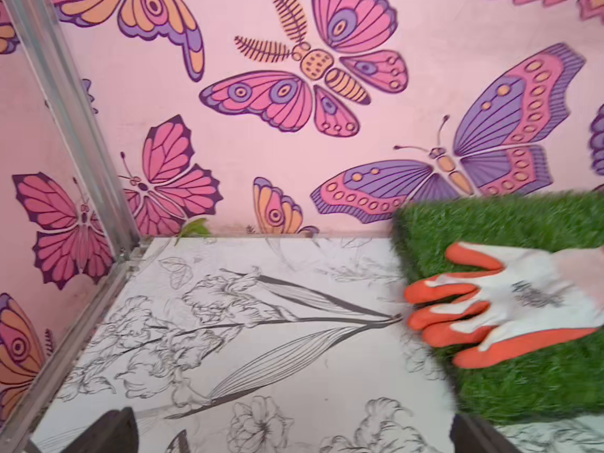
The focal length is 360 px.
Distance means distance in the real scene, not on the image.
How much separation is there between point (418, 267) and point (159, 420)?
0.965ft

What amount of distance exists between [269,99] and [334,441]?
343 millimetres

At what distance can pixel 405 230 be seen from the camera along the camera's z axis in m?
0.432

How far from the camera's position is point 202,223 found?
20.99 inches

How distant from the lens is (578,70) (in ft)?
1.264

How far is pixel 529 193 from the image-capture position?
0.462m

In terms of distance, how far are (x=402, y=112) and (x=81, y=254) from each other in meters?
0.444

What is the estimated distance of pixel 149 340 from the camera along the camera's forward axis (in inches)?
14.96

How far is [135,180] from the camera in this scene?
1.659ft

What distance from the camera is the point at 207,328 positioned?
38.8 cm

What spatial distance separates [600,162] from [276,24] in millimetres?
411

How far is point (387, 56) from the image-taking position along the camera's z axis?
394 mm

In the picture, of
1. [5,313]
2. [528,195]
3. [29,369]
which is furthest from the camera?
[528,195]

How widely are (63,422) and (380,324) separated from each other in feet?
1.012

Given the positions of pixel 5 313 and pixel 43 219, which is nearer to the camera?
pixel 5 313

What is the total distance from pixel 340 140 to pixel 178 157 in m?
0.218

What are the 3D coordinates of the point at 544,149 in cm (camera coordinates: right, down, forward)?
(28.9, -8.6, 43.2)

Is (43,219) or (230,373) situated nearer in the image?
(230,373)

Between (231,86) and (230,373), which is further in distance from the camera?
(231,86)

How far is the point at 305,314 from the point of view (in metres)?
0.392

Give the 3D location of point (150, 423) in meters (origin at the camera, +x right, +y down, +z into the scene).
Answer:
(-0.133, 0.161, 0.309)

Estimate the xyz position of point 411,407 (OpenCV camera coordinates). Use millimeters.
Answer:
(93, 145, 304)

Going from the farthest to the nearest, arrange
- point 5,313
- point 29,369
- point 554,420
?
point 29,369
point 5,313
point 554,420
